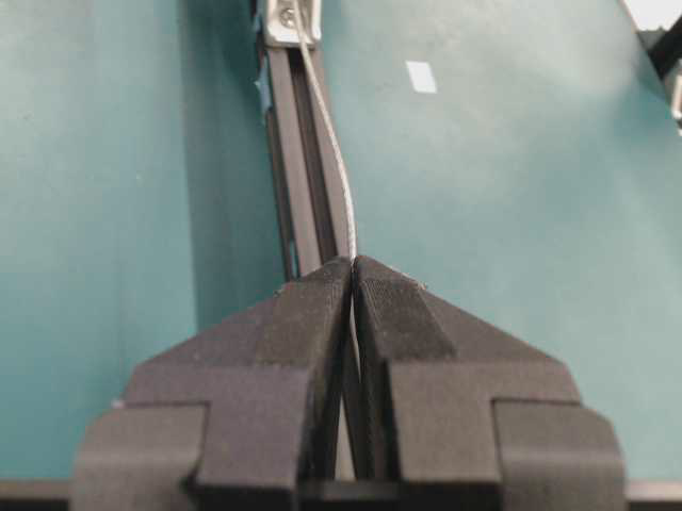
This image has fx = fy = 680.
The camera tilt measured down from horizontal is 57 degrees.
